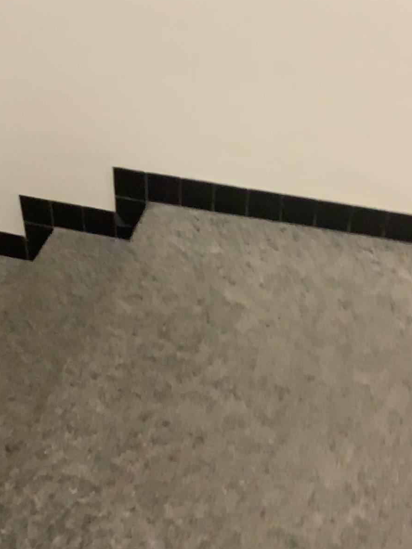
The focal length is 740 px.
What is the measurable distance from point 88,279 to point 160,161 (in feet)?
1.32

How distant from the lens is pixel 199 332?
1.80 metres

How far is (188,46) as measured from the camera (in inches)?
72.8

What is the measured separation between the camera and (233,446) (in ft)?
5.05

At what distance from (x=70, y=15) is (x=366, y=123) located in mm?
788

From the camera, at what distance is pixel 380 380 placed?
169 cm

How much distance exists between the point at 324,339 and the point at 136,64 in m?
0.85

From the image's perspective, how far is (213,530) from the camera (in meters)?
1.39

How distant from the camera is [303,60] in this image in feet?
5.91

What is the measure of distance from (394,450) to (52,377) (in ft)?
2.73

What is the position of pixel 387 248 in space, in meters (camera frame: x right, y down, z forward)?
(0.51, -0.07, 2.04)

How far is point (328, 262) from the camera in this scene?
2.00 m

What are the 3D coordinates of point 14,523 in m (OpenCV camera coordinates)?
(-0.36, 0.47, 1.43)

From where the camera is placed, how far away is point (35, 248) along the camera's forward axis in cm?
236

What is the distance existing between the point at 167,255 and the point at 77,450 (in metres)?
0.66

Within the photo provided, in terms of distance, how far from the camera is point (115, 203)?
222 cm

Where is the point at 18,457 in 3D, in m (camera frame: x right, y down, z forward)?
(-0.40, 0.39, 1.62)
